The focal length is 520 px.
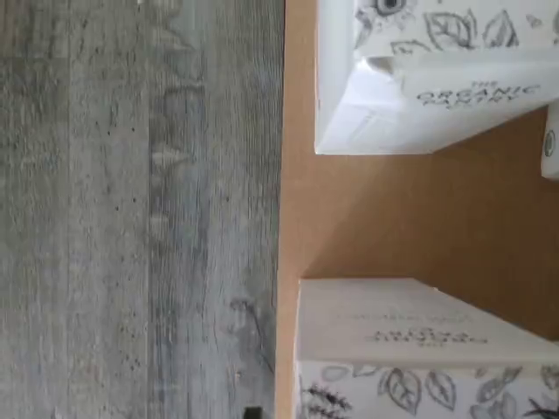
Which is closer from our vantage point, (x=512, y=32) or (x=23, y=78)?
(x=512, y=32)

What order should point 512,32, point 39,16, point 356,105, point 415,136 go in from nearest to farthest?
point 512,32 < point 356,105 < point 415,136 < point 39,16

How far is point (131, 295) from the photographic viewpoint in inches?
14.51

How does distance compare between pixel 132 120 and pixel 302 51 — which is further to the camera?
pixel 132 120

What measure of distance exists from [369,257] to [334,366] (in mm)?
187

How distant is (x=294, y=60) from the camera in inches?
11.79

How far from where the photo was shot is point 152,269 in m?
0.369

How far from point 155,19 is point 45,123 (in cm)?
10.4

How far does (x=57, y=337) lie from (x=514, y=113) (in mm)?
329

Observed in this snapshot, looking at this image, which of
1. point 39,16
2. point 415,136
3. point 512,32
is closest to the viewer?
point 512,32

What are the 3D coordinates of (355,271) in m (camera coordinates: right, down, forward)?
(0.039, 0.030, 0.299)

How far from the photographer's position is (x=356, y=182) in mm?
298

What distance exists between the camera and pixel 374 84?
13.0 centimetres

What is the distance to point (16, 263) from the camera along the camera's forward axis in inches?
14.44

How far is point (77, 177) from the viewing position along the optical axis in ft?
1.202

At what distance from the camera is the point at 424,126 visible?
0.185 m

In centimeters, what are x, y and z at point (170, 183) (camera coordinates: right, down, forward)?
(-8.1, -2.5, 36.9)

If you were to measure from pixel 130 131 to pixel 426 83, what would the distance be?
28.2 centimetres

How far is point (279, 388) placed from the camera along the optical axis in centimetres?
30.1

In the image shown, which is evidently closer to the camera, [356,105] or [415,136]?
[356,105]

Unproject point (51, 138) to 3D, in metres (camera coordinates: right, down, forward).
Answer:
(-0.162, -0.056, 0.366)

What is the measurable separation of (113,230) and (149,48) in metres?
0.128

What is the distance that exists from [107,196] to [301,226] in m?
0.150
